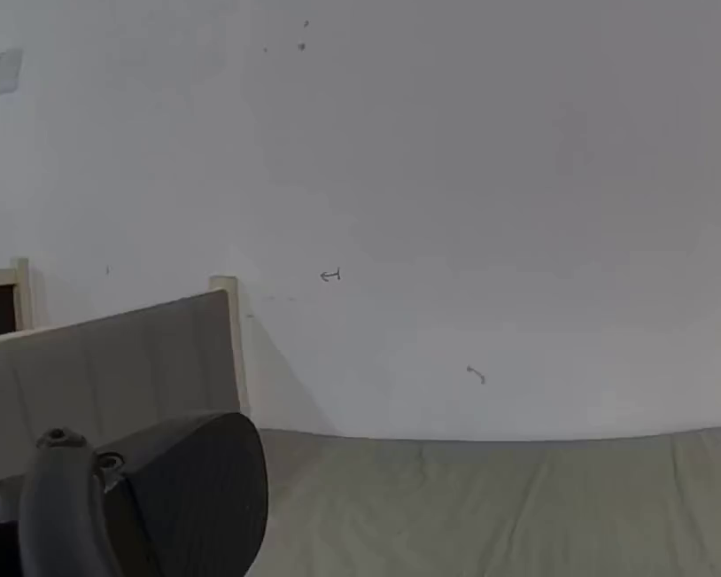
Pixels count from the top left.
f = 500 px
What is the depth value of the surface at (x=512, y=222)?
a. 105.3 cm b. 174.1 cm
a.
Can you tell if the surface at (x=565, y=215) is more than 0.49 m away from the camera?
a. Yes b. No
a.
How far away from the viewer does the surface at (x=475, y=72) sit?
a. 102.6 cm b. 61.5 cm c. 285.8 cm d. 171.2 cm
a.
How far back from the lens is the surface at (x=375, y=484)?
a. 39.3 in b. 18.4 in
a.
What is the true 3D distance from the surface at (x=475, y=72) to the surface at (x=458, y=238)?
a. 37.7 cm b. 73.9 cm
a.
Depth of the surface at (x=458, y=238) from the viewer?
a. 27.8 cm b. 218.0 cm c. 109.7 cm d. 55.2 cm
c.
